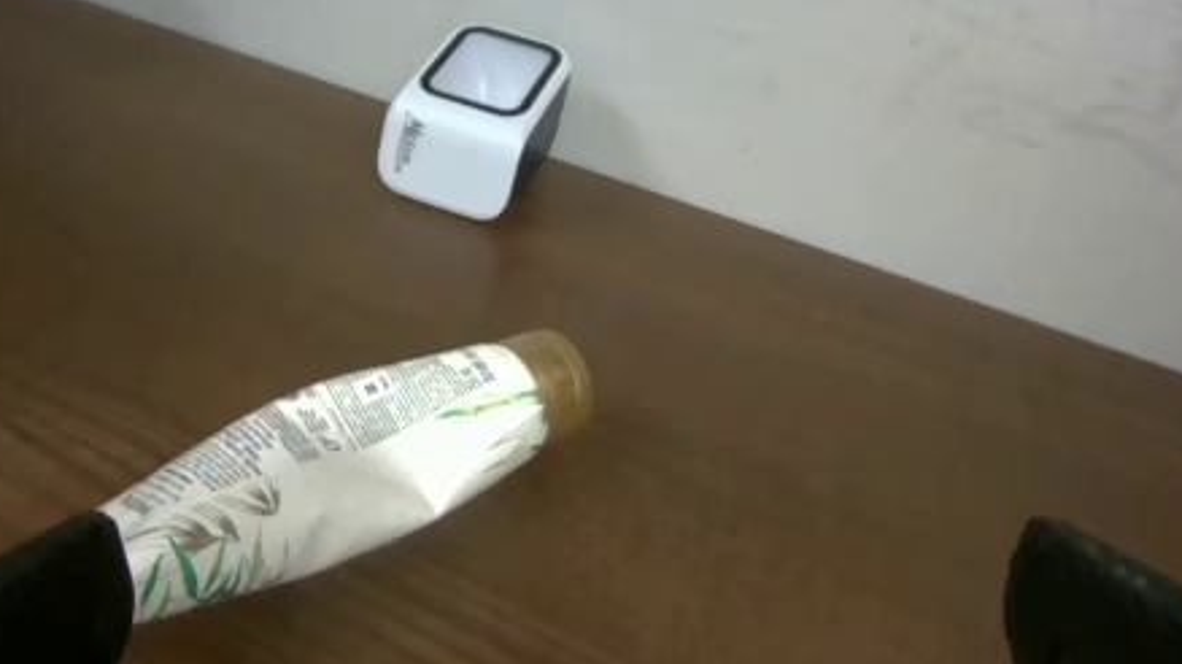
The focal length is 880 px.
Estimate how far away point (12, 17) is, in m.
0.704
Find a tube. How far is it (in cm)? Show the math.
Position in the image: (381, 446)
Endpoints: (313, 387), (382, 543)
Apparent size = √((382 − 313)² + (543 − 387)²) = 171 px
Actual size ≈ 6.0 cm
Depth = focal length × actual size ÷ apparent size = 880 × 6.0 ÷ 171 = 30.9 cm
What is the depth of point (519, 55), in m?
0.590
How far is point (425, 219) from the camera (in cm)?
54.4
